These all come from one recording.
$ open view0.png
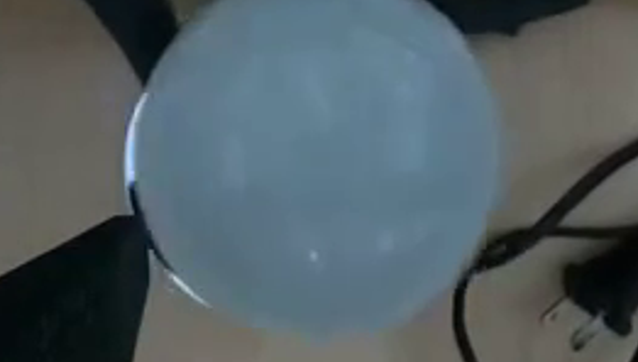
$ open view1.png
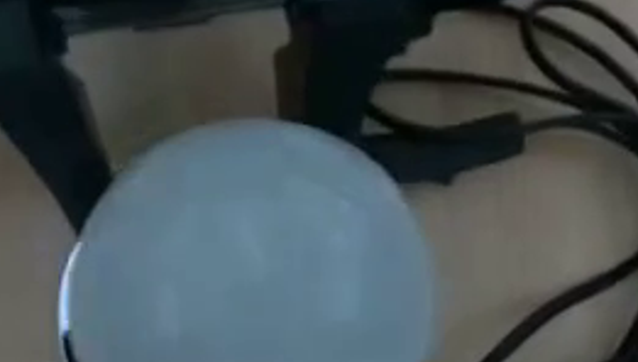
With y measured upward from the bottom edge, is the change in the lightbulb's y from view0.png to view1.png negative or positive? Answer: negative
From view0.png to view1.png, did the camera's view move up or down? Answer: up
